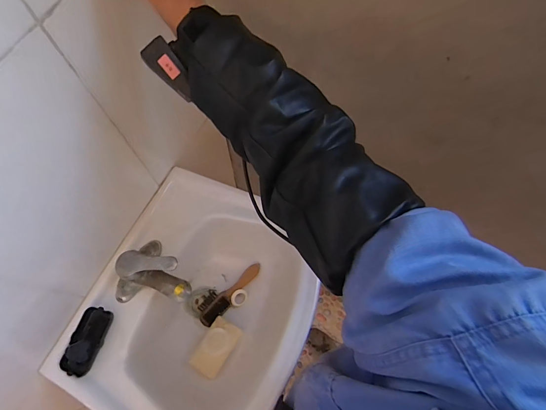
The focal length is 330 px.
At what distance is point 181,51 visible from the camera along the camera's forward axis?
1.172 ft

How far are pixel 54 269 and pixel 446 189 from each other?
3.073 ft

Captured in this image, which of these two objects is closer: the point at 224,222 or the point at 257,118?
the point at 257,118

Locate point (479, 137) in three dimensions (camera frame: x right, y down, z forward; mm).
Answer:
(440, -144, 700)

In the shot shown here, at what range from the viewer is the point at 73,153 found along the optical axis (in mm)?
464

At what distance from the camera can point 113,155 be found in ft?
1.726

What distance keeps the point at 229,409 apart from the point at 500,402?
0.610 m

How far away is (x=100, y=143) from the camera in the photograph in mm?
490

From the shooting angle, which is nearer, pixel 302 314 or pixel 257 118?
pixel 257 118

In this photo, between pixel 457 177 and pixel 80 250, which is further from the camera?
pixel 457 177

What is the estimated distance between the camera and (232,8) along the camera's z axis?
531 millimetres

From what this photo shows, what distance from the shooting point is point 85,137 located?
1.526 feet

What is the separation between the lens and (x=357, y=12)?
45.9cm

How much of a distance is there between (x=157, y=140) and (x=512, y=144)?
676 mm

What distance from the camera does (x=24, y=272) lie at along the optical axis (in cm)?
47.8

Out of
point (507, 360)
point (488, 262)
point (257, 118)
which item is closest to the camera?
point (507, 360)

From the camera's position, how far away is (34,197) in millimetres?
444

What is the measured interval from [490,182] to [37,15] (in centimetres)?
86.4

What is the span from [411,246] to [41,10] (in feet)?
1.336

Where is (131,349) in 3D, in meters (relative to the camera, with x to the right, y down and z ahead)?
(-0.260, 0.266, 0.604)

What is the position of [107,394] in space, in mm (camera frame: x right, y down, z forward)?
(-285, 326, 565)

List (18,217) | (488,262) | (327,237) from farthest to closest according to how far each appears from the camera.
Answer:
(18,217) → (327,237) → (488,262)

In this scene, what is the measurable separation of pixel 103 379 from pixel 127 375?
0.039m
